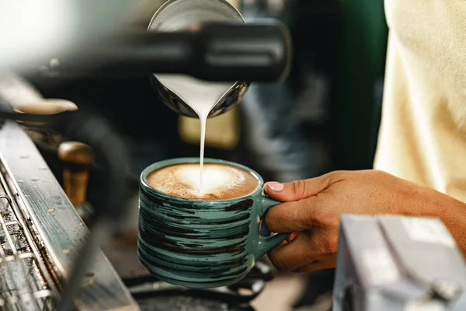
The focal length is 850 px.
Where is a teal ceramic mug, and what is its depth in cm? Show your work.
Position in the image: (201, 232)
Edge pixels: (139, 229), (285, 237)
Size in the image = √((285 - 139)² + (237 - 229)²) = 146 px
True size ≈ 10.3 cm
Distance from the camera = focal length × true size / size in the image = 850 × 10.3 / 146 = 60.0 cm
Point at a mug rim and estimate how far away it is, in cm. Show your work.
Position in the image: (195, 160)
Edge pixels: (139, 177), (263, 180)
Size in the image = √((263 - 139)² + (180 - 177)²) = 124 px
True size ≈ 9.5 cm
Distance from the camera = focal length × true size / size in the image = 850 × 9.5 / 124 = 65.1 cm
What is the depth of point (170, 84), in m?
0.629
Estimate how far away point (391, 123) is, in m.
0.853
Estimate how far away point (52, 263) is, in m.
0.557
